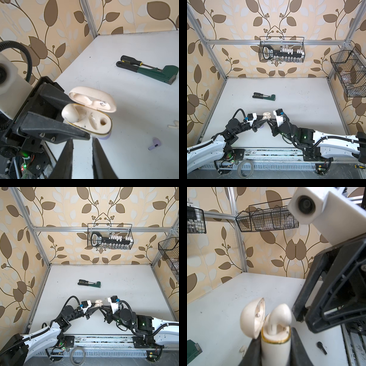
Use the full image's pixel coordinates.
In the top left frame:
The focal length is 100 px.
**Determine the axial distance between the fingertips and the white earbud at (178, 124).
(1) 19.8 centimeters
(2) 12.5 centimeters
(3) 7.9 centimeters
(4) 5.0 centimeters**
(2) 12.5 centimeters

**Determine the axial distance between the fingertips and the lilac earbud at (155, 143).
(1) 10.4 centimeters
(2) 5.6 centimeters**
(1) 10.4 centimeters

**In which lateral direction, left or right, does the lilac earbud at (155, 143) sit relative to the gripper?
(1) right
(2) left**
(1) right

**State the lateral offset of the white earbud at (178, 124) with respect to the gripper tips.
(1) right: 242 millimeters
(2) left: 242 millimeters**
(1) right: 242 millimeters

